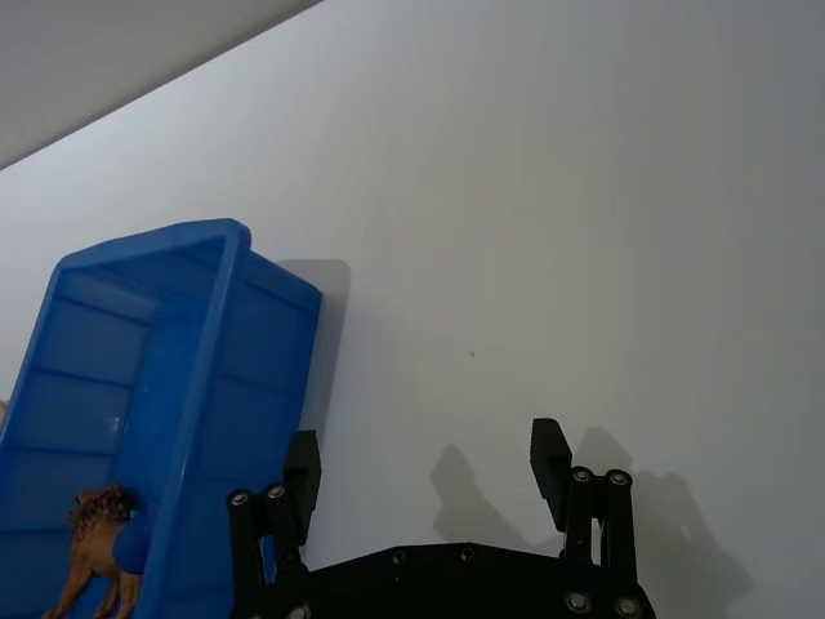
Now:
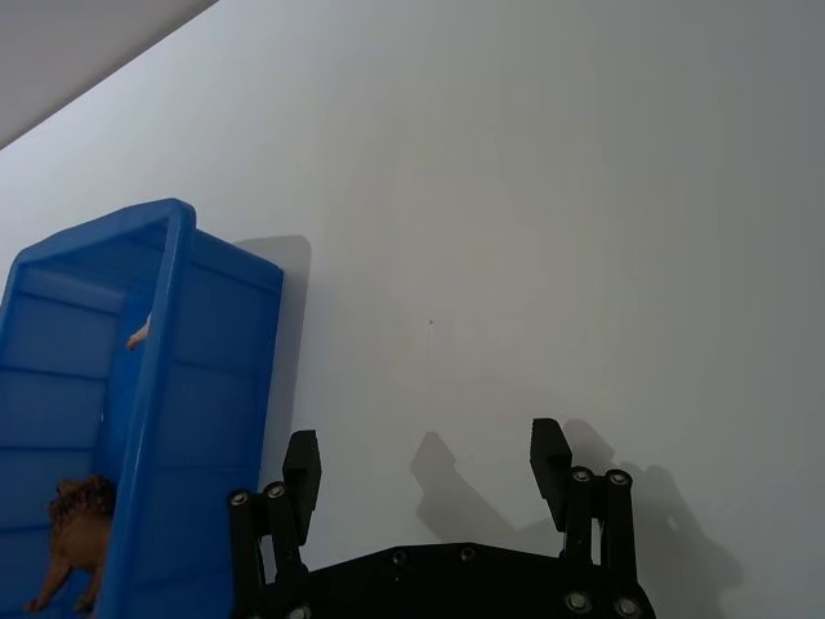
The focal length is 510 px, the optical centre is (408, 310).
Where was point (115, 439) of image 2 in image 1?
[138, 446]
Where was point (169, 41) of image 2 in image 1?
[215, 65]
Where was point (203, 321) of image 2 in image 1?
[249, 337]
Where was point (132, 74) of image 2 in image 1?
[175, 93]
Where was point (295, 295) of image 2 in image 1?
[332, 317]
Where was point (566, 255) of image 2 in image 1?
[605, 297]
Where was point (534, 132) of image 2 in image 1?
[576, 178]
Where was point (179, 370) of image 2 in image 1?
[226, 383]
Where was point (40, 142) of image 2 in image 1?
[76, 151]
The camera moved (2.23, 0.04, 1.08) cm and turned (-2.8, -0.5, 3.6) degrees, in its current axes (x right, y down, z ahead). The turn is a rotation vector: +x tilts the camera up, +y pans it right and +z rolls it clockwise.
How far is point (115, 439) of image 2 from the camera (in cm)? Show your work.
Match in image 1: (138, 446)
Lens distortion: small
Without the rotation = (138, 446) rotated by (2.8, 0.5, -3.6) degrees = (155, 435)
Parallax in x = 155 - 115 = 40 px
Pixels from centre = 155 - 408 = -253 px
Depth = (focal length * move right - pixels from centre * move ahead) / parallax = (510 * 2.23 - (-253) * 1.08) / 40 = (1137.3 - (-273.24)) / 40 = 1410.54 / 40 = 35.3 cm
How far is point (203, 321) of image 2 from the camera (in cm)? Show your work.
Match in image 1: (249, 337)
Lens distortion: small
Without the rotation = (249, 337) rotated by (2.8, 0.5, -3.6) degrees = (255, 322)
Parallax in x = 255 - 203 = 52 px
Pixels from centre = 255 - 408 = -153 px
Depth = (focal length * move right - pixels from centre * move ahead) / parallax = (510 * 2.23 - (-153) * 1.08) / 52 = (1137.3 - (-165.24)) / 52 = 1302.54 / 52 = 25.0 cm
